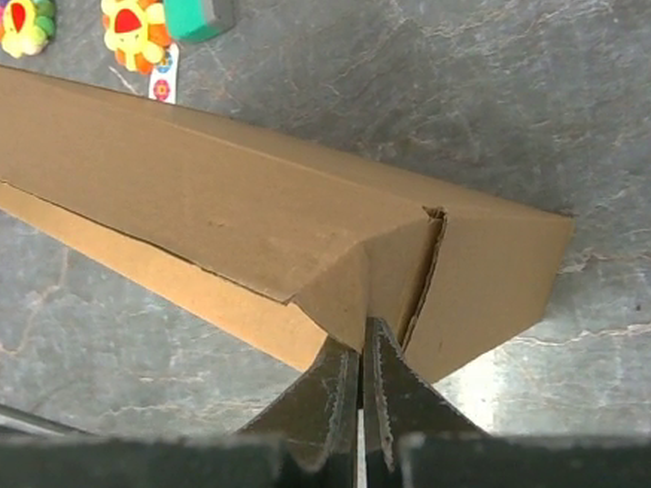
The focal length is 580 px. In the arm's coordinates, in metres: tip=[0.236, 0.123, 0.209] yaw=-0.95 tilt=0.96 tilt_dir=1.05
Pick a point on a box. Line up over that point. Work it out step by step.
Box: pixel (282, 238)
Spot straight below the gripper: (501, 290)
Error right in the picture ≈ -0.013 m
Error up in the picture ≈ 0.024 m
Picture right, in the arm's axes = (cos(yaw), sin(yaw)) = (cos(-0.95), sin(-0.95)) = (0.582, -0.813)
Picture up, in the arm's axes = (-sin(yaw), cos(yaw)) = (0.813, 0.582)
Move = error right × picture right + error up × picture up = -0.013 × (0.582, -0.813) + 0.024 × (0.813, 0.582) = (0.012, 0.025) m
Target = tip + move = (0.236, 0.123) + (0.012, 0.025) = (0.248, 0.148) m
Length of the move = √(0.012² + 0.025²) = 0.028 m
Lined up before moving (within 0.02 m)? 0.028 ≥ 0.02, so no
